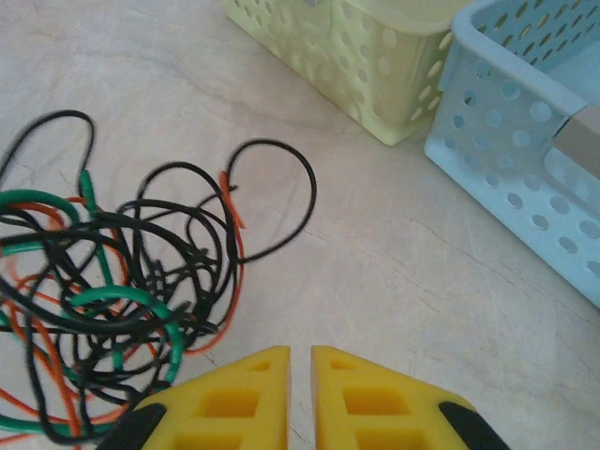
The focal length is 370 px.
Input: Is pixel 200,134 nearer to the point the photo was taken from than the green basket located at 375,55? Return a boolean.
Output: false
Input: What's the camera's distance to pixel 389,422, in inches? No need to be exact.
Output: 2
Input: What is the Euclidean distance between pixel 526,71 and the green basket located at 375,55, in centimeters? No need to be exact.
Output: 7
